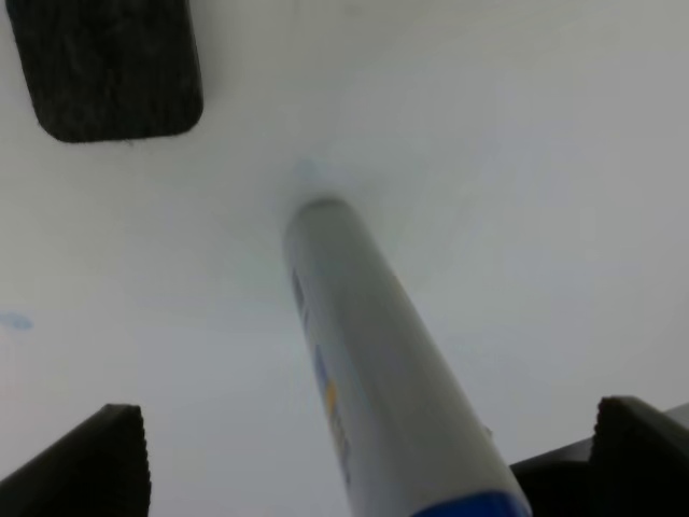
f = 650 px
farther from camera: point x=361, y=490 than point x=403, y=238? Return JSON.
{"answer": false}
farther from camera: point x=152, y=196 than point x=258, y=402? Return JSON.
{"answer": false}
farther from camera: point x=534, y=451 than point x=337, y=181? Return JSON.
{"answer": true}
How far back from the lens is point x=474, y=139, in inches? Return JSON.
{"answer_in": 9.6}
